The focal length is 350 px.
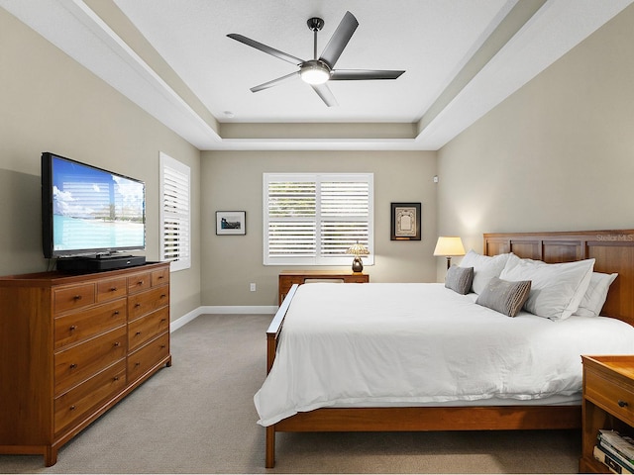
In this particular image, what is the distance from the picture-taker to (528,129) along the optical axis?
10.4 feet

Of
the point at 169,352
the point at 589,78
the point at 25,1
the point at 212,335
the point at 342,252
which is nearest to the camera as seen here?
the point at 25,1

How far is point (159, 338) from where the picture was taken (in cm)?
327

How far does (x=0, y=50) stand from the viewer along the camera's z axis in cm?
214

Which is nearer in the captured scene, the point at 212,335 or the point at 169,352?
the point at 169,352

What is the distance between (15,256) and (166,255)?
2168 millimetres

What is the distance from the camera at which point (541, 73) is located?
9.71 feet

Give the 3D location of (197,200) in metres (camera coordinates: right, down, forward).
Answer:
(-1.92, -0.60, 5.56)

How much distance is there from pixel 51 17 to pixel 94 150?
1.09 meters

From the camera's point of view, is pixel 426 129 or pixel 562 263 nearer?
pixel 562 263

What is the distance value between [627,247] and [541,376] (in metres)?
0.99

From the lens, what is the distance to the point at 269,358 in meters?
1.98

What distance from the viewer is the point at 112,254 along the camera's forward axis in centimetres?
284

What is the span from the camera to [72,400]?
2096 mm

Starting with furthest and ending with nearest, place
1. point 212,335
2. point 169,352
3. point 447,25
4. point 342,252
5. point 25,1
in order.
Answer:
point 342,252 → point 212,335 → point 169,352 → point 447,25 → point 25,1

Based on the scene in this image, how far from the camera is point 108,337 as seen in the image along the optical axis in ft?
8.02

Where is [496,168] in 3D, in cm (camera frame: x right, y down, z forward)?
(194, -74, 373)

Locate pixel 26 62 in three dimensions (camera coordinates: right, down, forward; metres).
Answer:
(-1.96, -1.18, 2.32)

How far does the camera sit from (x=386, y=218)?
5.70 meters

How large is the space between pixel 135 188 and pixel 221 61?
1520 mm

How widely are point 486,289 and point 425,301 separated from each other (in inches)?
19.1

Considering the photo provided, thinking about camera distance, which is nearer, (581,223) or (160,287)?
(581,223)

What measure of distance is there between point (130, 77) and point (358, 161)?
11.5 feet
